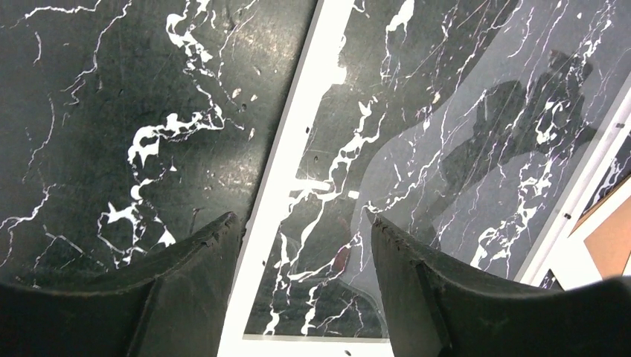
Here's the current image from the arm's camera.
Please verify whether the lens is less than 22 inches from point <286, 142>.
yes
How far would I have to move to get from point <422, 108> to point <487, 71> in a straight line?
It comes to 2.5 inches.
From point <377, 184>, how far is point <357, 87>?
3.2 inches or so.
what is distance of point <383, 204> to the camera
Estimated at 10.7 inches.
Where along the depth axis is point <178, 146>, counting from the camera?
It's 8.2 inches away.
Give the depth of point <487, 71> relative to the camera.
Around 10.2 inches.
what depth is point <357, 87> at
Roughly 9.1 inches.
